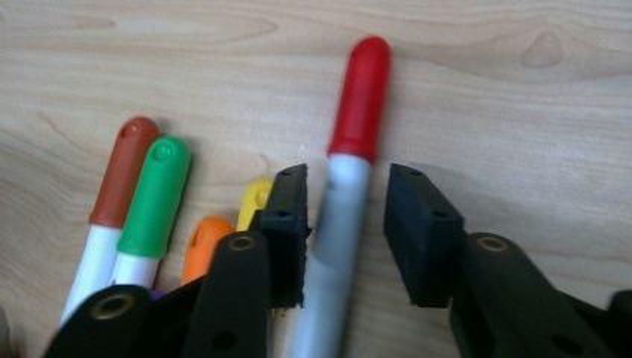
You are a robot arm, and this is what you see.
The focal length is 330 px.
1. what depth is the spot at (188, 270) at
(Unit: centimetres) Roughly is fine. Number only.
11
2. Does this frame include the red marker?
Yes
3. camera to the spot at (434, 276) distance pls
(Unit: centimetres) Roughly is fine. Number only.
7
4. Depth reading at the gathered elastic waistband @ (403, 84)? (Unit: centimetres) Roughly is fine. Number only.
Gathered elastic waistband not found
